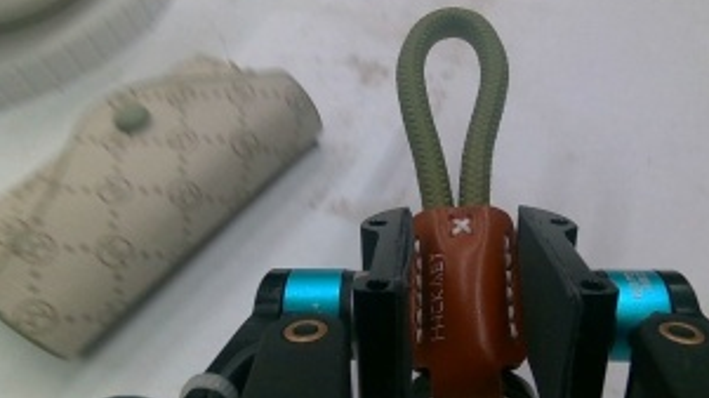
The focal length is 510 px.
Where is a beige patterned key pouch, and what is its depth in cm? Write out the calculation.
Location: (128, 248)
Endpoints: (77, 125), (192, 250)
Size in pixels = √((192 − 77)² + (250 − 125)²) = 170 px
Actual size ≈ 5.2 cm
Depth = focal length × actual size / size in pixels = 510 × 5.2 / 170 = 15.6 cm
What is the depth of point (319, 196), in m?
0.178
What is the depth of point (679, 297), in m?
0.083
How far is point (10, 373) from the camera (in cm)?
15.1
